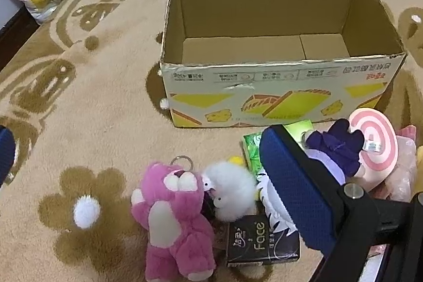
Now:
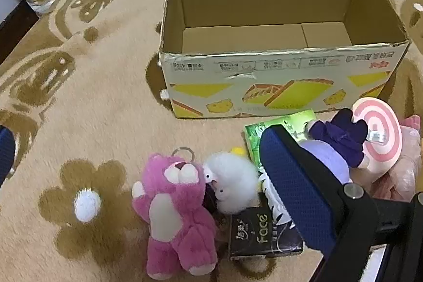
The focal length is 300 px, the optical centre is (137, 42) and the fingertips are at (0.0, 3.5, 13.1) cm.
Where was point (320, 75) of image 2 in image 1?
[317, 86]
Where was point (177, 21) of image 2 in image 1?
[178, 31]
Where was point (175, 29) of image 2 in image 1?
[175, 40]
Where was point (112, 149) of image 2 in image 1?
[111, 157]
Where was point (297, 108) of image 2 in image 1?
[295, 119]
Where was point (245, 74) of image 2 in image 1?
[244, 84]
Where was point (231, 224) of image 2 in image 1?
[228, 232]
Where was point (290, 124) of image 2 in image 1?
[289, 130]
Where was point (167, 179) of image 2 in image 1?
[166, 186]
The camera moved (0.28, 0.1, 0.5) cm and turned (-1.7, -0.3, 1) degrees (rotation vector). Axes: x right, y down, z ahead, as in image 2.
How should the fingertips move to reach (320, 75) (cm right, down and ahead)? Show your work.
In image 1: (317, 86)
Lens distortion: too large to triangulate
Depth ≈ 23.9 cm
Right of the camera ≈ 16.9 cm
Down from the camera ≈ 3.1 cm
Offset = (right, down, depth) − fingertips = (16.9, 3.1, 23.9) − (0.0, 3.5, 13.1) = (16.9, -0.4, 10.8) cm
Is that point where the fingertips would close? no
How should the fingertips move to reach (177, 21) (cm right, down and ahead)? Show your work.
In image 1: (178, 31)
Lens distortion: small
With the camera's turn undone = (178, 31) rotated by (1.7, 0.3, -1) degrees = (179, 21)
Disparity in x = 179 − 177 = 2 px, too small to triangulate
Depth ≈ 35.7 cm
Right of the camera = (x − centre x) × depth / focal length = (177 − 137) × 35.7 / 300 = 4.8 cm
Down from the camera = (y − centre y) × depth / focal length = (21 − 42) × 35.7 / 300 = -2.5 cm
Offset = (right, down, depth) − fingertips = (4.8, -2.5, 35.7) − (0.0, 3.5, 13.1) = (4.8, -6.0, 22.6) cm
Is that point where the fingertips would close? no
